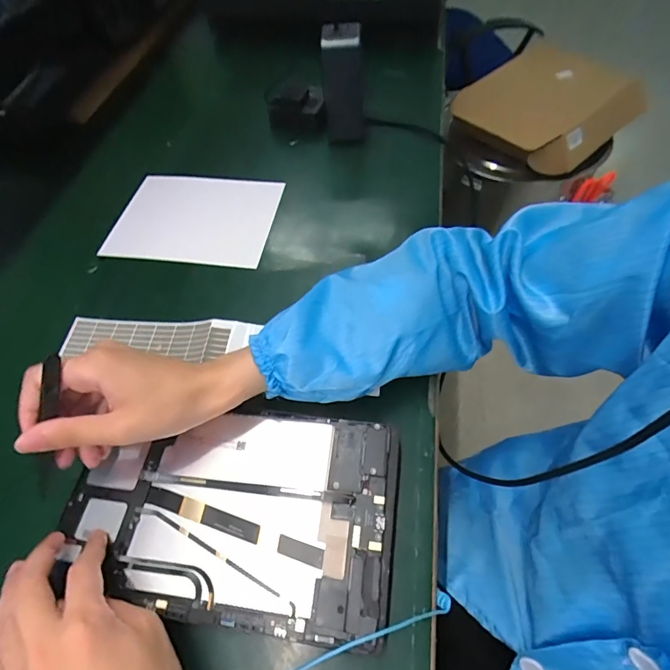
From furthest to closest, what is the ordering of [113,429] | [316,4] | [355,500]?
[316,4]
[355,500]
[113,429]

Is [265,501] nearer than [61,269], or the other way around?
[265,501]

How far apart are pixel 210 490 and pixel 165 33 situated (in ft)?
3.043

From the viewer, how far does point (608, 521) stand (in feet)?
0.848

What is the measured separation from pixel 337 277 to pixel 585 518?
0.842 ft

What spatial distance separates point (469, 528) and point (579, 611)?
168 mm

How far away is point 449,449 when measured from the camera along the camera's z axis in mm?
1197

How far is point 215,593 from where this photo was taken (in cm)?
28.2

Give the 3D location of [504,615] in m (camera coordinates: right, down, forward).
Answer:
(0.155, 0.257, 0.380)

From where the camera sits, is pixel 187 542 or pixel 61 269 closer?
pixel 187 542

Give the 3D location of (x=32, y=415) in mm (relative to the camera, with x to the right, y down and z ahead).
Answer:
(-200, 53, 274)

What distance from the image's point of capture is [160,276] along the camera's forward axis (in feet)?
1.571

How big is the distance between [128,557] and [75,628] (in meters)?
0.075

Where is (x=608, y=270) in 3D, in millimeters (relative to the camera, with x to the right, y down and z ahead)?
(169, -40, 257)

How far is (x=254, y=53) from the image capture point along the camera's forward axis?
810 millimetres

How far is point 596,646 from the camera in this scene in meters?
0.286

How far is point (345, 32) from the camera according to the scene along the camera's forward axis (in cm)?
48.8

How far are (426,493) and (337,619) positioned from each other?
0.113 metres

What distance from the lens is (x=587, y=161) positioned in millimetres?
933

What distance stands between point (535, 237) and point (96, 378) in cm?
33.9

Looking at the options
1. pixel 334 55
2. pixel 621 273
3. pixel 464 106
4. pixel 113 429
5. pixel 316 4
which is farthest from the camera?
pixel 464 106

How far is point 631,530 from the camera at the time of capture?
9.51 inches

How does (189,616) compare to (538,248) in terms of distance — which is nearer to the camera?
(189,616)
